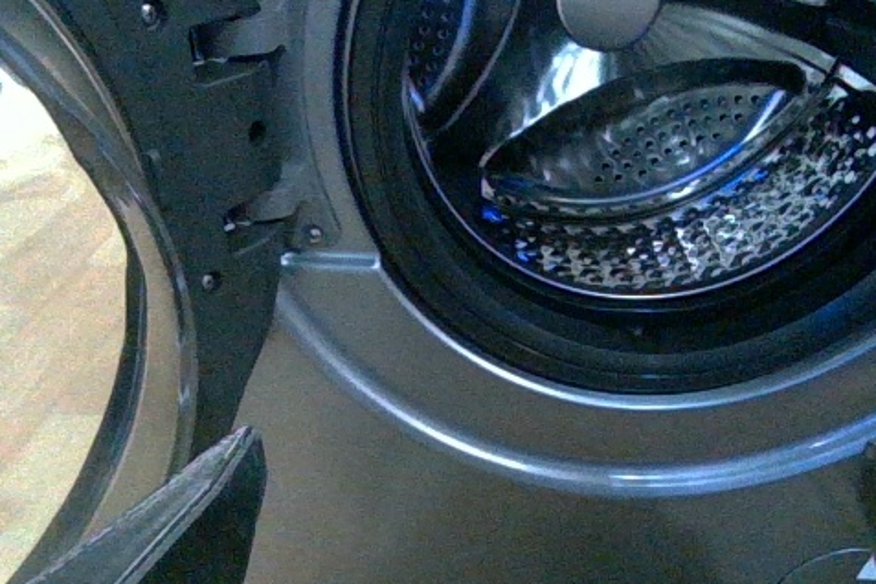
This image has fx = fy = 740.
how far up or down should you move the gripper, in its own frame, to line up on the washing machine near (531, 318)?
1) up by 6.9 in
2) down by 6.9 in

2) down by 6.9 in

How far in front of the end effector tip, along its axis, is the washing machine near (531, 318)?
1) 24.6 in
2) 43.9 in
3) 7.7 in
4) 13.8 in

4) 13.8 in

